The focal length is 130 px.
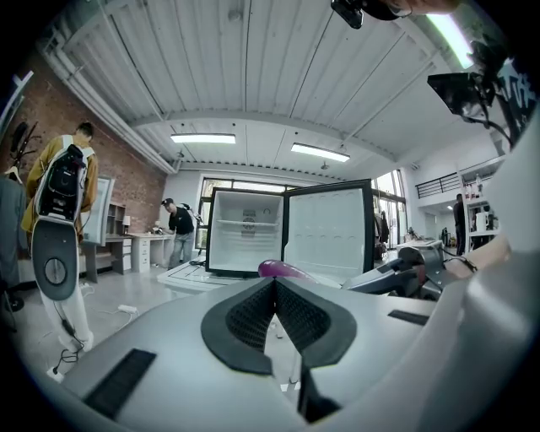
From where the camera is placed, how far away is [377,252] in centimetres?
316.8

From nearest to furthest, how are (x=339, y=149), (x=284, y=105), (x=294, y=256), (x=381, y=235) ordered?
(x=294, y=256) → (x=284, y=105) → (x=339, y=149) → (x=381, y=235)

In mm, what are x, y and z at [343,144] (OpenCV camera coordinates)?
(1526, -1482, 2284)

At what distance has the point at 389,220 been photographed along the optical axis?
425.1cm

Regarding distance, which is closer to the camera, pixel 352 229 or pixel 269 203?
pixel 352 229

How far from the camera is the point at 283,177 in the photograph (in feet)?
12.44

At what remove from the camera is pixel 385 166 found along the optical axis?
8.303 ft

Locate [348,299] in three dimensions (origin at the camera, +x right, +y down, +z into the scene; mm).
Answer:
(47, 52, 62)

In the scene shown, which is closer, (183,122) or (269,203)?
(269,203)

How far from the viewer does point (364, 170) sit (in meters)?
3.18

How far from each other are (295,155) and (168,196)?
3814mm

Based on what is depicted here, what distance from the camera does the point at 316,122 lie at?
73.82 inches

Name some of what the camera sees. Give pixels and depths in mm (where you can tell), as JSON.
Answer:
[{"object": "open fridge", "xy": [245, 244], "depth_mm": 866}, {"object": "eggplant", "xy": [283, 269]}]

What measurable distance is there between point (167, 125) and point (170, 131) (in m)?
0.20

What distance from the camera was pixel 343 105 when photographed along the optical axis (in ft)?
4.59

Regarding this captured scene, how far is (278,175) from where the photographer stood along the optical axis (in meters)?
3.73

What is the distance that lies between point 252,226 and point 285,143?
2330 mm

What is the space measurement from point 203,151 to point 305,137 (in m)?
2.50
